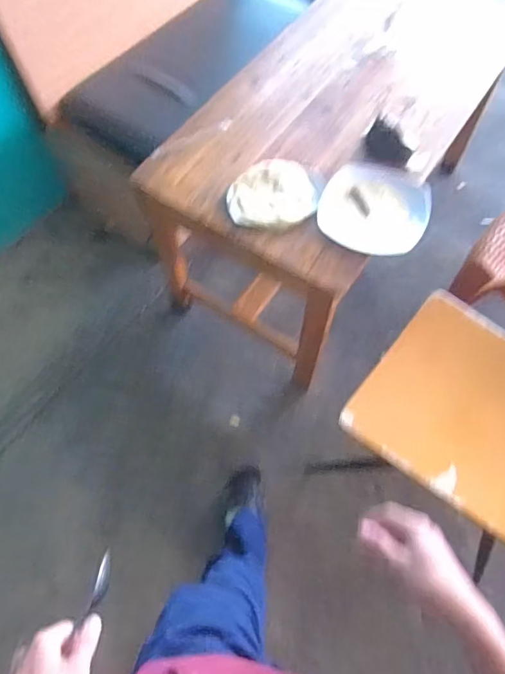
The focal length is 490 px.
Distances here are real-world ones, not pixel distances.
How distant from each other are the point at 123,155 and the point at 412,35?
0.985m

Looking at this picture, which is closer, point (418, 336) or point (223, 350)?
point (418, 336)

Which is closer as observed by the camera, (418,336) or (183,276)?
(418,336)

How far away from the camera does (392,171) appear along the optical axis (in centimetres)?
117.8

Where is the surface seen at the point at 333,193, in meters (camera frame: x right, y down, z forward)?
(0.189, -0.334, 1.131)

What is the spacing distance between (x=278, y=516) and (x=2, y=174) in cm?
149.8

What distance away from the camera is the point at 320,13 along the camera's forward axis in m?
1.481

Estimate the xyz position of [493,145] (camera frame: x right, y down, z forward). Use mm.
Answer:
(1023, -816, 2065)

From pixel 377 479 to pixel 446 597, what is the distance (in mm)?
1002

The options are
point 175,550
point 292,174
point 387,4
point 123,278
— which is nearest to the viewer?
point 292,174

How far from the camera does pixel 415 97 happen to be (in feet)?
4.302

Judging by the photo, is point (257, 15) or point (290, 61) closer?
point (290, 61)

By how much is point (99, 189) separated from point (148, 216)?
21.1 centimetres

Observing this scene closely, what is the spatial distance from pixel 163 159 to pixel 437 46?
896mm

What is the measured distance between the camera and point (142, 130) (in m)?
1.635

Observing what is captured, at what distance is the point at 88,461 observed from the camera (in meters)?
1.464

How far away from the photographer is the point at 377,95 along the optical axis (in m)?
1.298

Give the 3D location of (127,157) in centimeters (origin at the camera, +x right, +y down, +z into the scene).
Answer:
(-43.3, -62.0, 168.3)

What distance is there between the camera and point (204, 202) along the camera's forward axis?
114.3 cm

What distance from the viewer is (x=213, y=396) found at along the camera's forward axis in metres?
1.537

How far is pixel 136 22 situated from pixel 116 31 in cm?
10.2

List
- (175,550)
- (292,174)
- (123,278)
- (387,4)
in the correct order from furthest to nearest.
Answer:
1. (123,278)
2. (387,4)
3. (175,550)
4. (292,174)

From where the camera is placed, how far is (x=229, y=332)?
1624 millimetres
